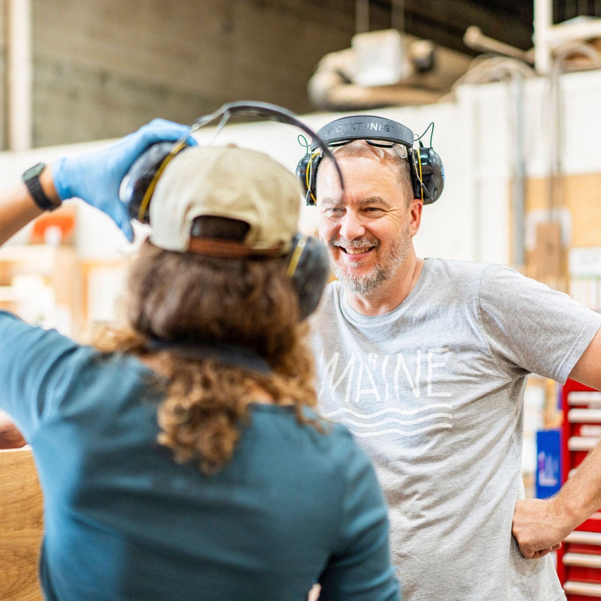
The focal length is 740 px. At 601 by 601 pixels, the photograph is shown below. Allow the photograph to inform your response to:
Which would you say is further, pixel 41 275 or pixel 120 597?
pixel 41 275

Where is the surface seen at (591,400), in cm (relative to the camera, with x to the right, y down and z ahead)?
(91, 31, 233)

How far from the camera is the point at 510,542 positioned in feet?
5.07

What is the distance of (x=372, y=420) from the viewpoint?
5.19ft

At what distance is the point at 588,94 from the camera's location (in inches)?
207

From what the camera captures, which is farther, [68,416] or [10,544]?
[10,544]

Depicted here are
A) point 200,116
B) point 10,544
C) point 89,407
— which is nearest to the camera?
point 89,407

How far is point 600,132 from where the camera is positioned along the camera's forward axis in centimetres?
525

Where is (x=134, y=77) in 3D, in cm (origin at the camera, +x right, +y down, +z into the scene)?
(-199, -268, 889)

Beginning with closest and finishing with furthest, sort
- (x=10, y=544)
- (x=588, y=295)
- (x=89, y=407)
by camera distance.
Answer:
(x=89, y=407) < (x=10, y=544) < (x=588, y=295)

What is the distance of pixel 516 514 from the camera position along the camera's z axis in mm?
1562

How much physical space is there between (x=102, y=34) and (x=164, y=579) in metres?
8.69

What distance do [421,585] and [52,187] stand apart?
1.05 metres

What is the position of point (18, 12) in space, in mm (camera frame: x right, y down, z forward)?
(-3106, -3169, 8172)

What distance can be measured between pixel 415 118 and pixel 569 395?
4004 millimetres

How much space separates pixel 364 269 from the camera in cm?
168

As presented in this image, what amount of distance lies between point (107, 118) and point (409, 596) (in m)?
8.16

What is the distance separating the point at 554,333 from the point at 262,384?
0.84 m

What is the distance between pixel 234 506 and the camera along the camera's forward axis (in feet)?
2.79

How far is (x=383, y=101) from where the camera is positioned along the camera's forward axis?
6824 mm

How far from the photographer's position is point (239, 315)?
34.7 inches

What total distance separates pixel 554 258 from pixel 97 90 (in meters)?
5.80

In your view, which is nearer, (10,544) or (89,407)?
(89,407)
